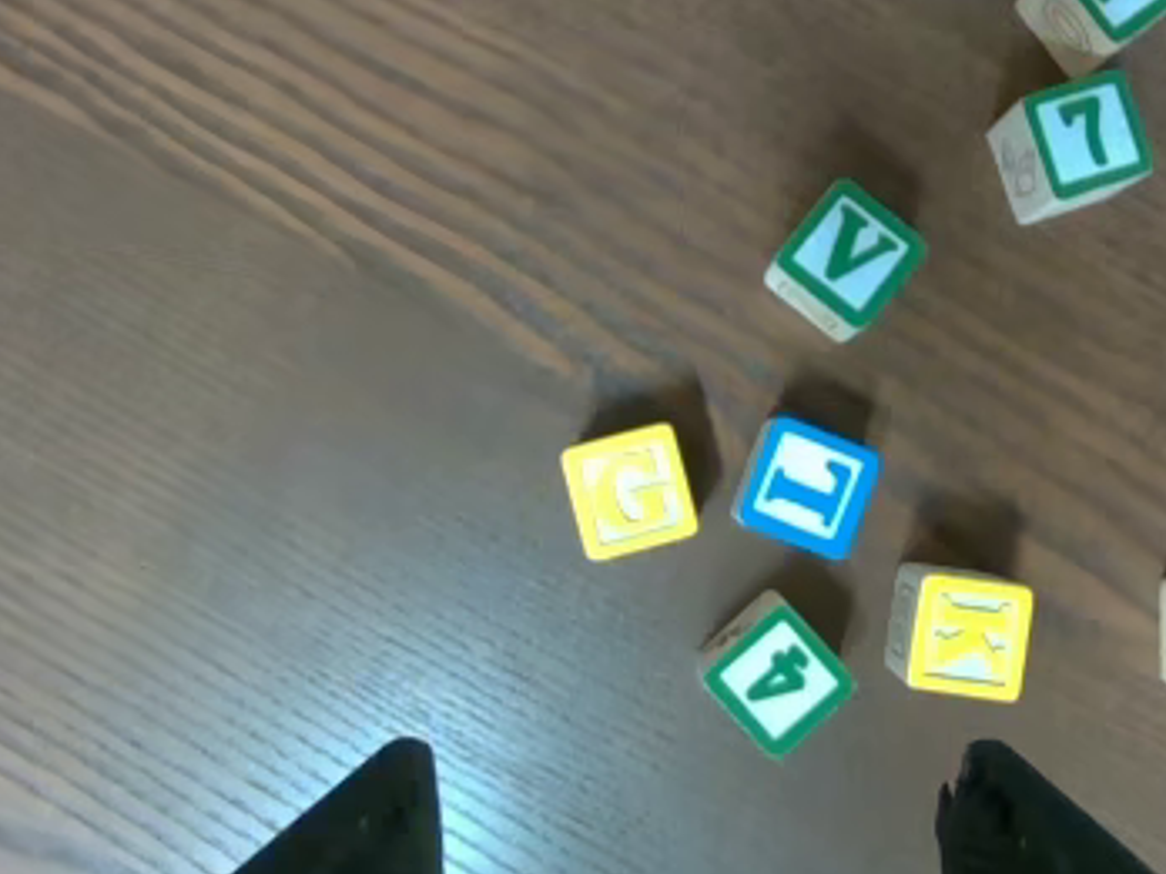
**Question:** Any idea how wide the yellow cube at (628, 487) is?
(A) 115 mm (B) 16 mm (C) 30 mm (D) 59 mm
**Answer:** (C) 30 mm

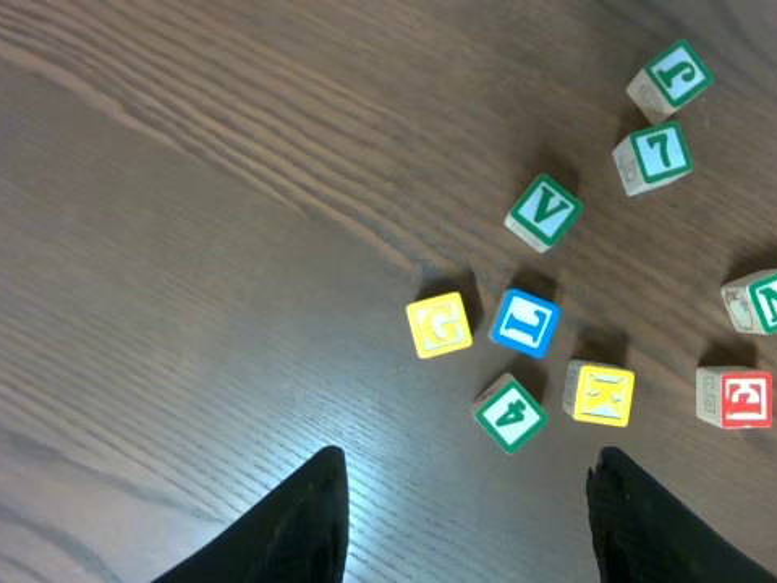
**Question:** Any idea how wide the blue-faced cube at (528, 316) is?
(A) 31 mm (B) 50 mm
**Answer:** (A) 31 mm

